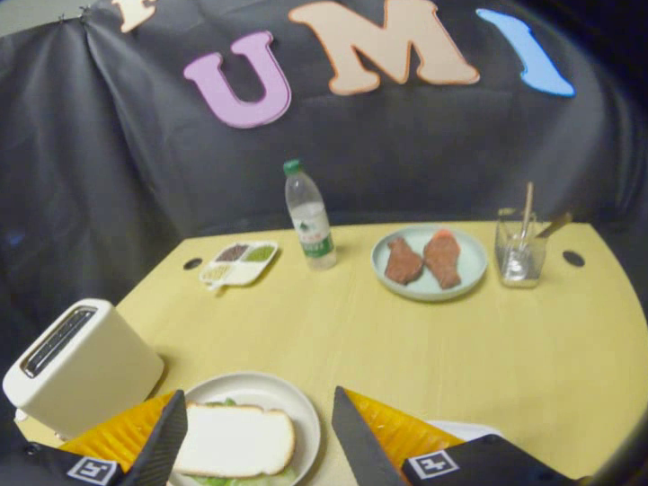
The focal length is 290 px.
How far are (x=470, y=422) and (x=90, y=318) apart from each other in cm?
48.6

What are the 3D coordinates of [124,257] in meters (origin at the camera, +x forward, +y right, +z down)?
(0.812, -0.651, 0.035)

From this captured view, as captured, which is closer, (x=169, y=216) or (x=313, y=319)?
(x=313, y=319)

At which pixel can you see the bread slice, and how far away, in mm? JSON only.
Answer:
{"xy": [235, 438], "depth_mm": 230}

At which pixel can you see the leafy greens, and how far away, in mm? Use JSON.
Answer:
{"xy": [246, 483], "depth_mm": 189}

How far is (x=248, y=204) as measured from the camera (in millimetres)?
831

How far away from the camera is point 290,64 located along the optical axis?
0.558 meters

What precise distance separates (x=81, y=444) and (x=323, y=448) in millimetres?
274

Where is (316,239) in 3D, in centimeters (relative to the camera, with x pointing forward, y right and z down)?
(53.3, -1.2, -0.8)

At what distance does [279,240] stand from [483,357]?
55.2 cm

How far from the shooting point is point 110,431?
0.216 feet

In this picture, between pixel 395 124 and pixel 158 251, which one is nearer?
pixel 395 124

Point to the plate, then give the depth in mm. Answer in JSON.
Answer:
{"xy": [299, 407], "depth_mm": 288}

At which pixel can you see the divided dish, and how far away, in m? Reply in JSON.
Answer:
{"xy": [239, 262], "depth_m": 0.629}

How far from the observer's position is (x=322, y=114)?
24.63 inches

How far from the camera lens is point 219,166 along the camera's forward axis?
2.533 feet

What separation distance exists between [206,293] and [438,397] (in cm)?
49.0

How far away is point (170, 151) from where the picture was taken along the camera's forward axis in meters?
0.773

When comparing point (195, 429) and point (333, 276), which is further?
point (333, 276)

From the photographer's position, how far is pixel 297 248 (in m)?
0.668

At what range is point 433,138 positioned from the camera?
0.591 m
